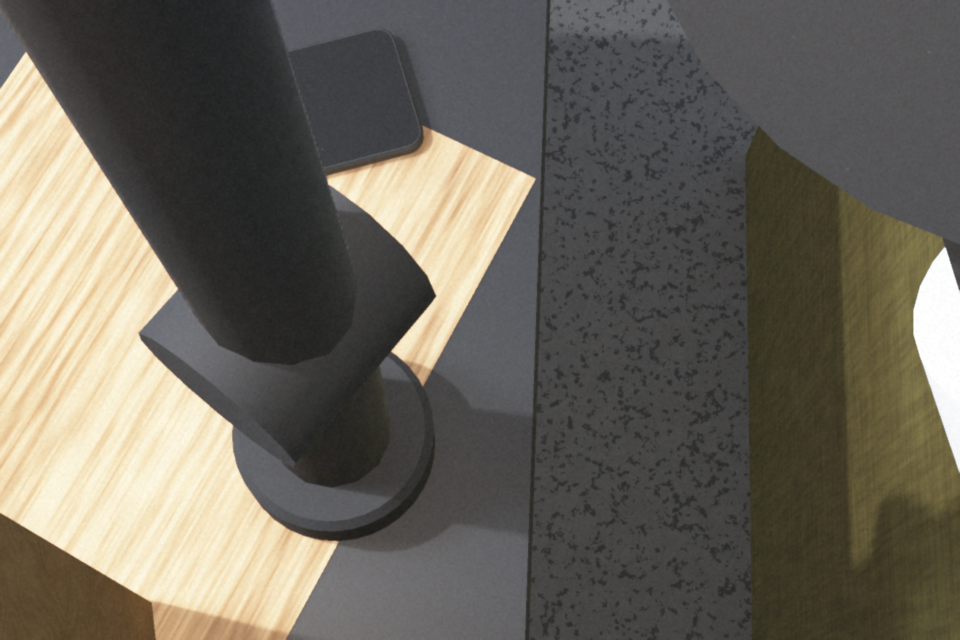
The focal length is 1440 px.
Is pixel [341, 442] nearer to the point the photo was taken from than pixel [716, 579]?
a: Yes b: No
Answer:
a: Yes
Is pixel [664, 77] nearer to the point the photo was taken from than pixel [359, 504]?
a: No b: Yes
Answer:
a: No
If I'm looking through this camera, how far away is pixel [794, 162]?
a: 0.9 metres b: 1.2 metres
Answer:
b: 1.2 metres
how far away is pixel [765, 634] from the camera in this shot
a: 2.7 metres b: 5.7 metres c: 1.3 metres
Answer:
c: 1.3 metres
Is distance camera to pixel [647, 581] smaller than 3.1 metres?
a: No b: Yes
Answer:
b: Yes
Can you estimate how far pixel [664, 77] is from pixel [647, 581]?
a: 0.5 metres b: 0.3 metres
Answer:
a: 0.5 metres
